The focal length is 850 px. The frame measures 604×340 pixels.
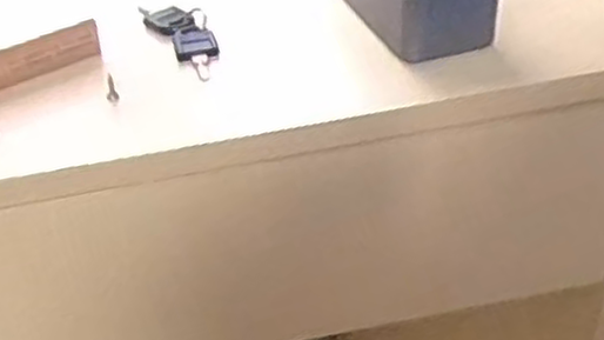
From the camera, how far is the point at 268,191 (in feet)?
1.52

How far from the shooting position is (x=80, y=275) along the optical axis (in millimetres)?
454

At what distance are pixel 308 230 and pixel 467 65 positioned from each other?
0.12m

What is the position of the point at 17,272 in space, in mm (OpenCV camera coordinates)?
(-150, 54, 438)

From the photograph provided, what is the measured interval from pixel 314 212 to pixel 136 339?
12.8 cm

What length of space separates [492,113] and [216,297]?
0.611 ft

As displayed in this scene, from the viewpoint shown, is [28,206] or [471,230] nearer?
[28,206]

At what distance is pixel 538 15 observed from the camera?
0.51m

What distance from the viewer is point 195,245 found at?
1.550 ft

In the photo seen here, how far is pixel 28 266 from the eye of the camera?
439 millimetres

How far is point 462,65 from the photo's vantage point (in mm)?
472

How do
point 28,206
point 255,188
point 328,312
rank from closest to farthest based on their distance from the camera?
point 28,206 → point 255,188 → point 328,312

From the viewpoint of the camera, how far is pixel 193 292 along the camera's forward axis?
1.614 feet

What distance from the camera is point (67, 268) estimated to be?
448 millimetres

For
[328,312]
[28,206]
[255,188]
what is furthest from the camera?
[328,312]

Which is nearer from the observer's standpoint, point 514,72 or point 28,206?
point 28,206

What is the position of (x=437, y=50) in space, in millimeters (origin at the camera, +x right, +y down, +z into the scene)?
(72, -64, 469)

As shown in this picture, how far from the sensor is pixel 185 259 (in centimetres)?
47.6

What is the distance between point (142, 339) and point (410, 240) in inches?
6.51

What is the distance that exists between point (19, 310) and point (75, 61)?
5.79 inches

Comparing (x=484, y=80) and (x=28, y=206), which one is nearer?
(x=28, y=206)

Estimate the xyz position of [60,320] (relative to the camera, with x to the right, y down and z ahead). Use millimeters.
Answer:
(-135, 85, 468)

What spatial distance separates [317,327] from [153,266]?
0.12 m
